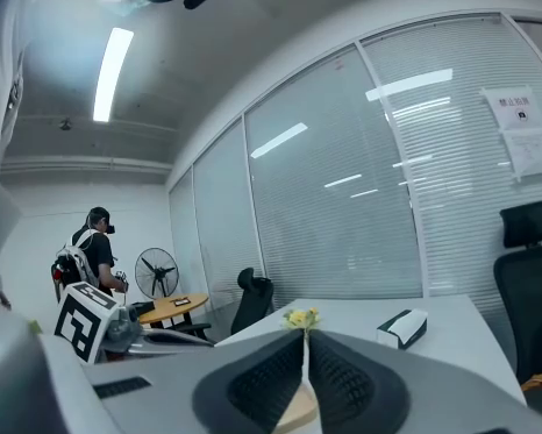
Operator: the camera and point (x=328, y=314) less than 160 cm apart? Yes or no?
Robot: Yes.
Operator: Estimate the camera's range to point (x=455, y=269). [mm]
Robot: 496 mm.
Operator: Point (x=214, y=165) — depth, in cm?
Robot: 190.7 cm.
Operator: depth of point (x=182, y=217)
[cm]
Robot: 257.0 cm.
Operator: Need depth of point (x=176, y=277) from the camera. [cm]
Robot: 243.0 cm.
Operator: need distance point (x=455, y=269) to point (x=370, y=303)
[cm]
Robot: 46.2 cm.
